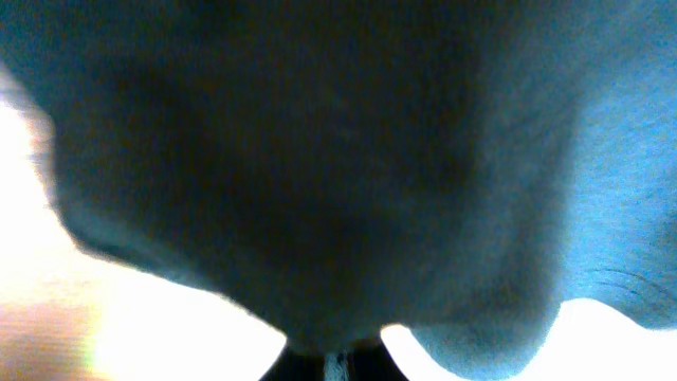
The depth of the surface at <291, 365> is 6 centimetres.
